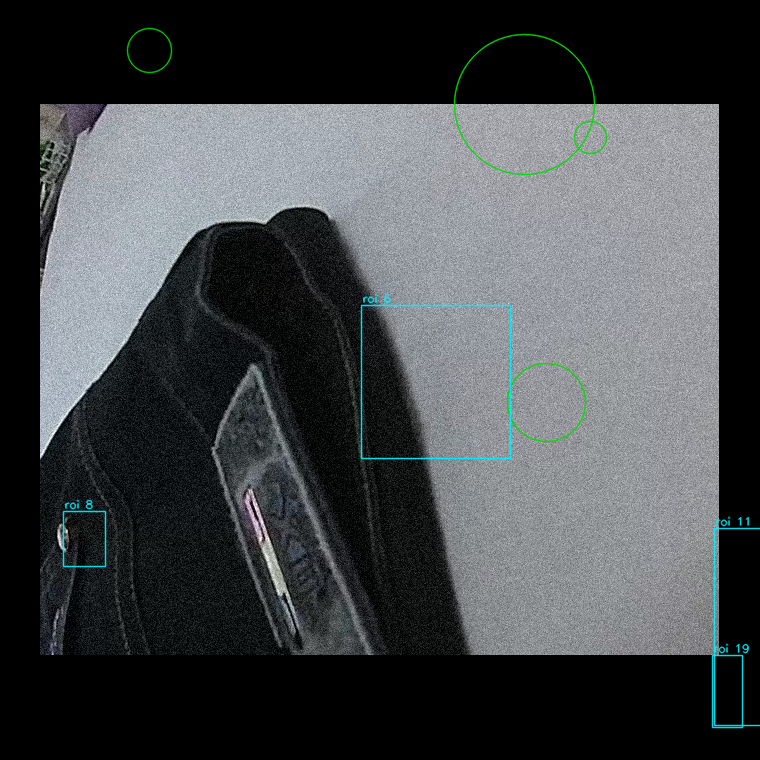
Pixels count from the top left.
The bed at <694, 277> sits 106 mm from the camera.
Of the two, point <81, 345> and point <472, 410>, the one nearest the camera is point <472, 410>.
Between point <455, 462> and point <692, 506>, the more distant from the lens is point <455, 462>.
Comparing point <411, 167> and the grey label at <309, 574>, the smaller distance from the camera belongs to the grey label at <309, 574>.
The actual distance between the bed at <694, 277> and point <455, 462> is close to 68 mm.
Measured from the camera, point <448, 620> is 116 mm away.
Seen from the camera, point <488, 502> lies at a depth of 124 mm.
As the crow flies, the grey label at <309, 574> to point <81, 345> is 402 mm.
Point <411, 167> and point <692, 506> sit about 134 mm from each other.
